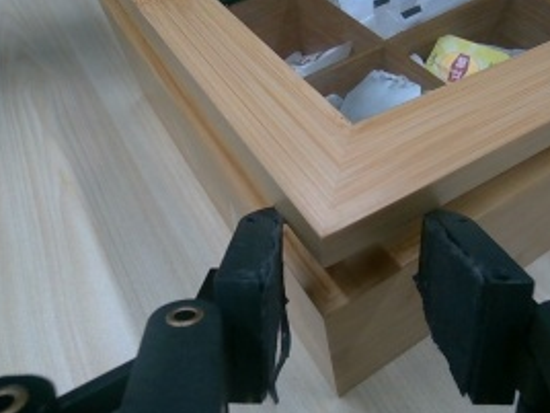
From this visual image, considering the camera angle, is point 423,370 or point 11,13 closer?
point 423,370

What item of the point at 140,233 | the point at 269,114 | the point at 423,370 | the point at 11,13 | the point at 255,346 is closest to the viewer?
the point at 255,346

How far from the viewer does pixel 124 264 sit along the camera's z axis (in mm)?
220

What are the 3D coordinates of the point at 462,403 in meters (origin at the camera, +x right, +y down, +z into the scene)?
(0.069, 0.072, 0.156)

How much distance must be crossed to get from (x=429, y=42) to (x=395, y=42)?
18mm

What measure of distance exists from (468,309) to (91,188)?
0.23m

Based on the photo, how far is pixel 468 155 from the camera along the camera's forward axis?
91 millimetres

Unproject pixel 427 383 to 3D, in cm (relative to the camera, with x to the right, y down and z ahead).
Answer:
(5.8, 6.7, 16.3)

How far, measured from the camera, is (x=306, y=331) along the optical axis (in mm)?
145

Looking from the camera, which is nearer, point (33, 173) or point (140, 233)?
point (140, 233)

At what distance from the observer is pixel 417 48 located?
0.18 m

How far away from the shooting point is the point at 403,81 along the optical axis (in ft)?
0.49

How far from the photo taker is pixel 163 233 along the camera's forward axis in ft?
0.75

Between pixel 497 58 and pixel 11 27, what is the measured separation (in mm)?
387

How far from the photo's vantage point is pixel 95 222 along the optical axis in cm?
23.9

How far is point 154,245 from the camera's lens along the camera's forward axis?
224mm

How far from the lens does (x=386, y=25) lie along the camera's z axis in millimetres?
186

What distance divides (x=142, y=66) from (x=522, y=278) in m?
0.19

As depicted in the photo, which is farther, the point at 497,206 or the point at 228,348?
the point at 497,206

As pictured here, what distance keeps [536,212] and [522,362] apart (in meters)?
0.09

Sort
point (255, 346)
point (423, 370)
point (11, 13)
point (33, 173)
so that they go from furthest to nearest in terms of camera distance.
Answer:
1. point (11, 13)
2. point (33, 173)
3. point (423, 370)
4. point (255, 346)

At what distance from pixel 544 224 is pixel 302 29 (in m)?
0.14

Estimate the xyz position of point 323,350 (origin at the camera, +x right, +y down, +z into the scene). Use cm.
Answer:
(1.4, 4.0, 12.4)
